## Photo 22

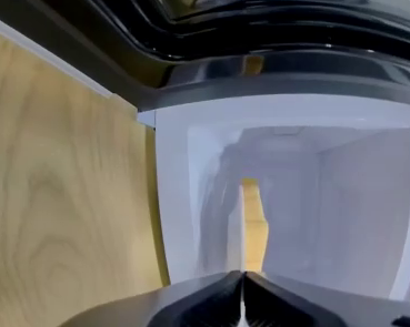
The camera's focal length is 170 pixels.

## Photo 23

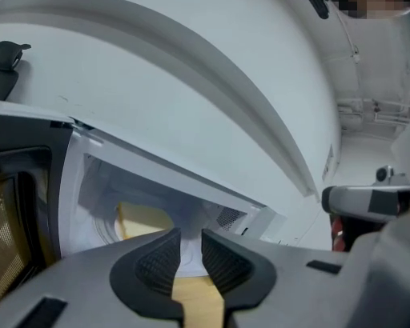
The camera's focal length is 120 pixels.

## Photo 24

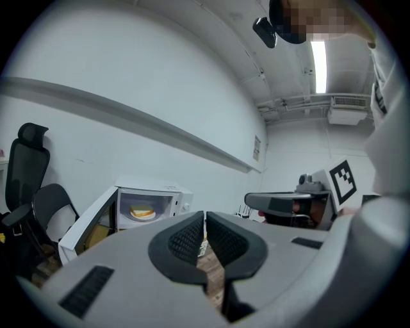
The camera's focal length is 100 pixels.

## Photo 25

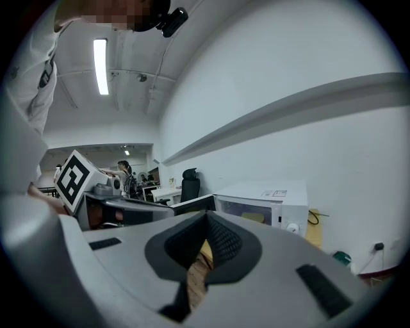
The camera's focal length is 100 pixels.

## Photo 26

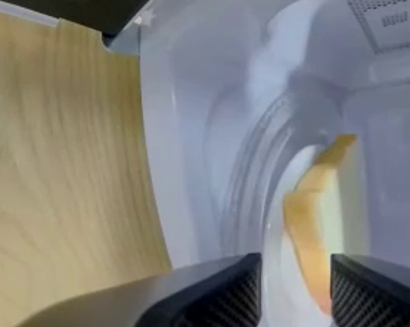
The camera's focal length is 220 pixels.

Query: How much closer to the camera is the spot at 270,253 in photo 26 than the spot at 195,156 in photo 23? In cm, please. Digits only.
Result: 54.7
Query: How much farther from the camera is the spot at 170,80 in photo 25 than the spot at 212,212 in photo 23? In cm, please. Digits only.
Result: 141.3
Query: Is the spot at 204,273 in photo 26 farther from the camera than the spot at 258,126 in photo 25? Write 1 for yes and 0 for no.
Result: 0
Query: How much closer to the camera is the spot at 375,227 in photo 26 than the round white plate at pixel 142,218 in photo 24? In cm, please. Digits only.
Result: 20.1
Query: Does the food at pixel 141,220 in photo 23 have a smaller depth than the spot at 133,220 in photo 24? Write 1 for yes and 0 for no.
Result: 1
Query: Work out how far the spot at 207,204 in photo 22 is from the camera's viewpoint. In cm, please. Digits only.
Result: 16.6
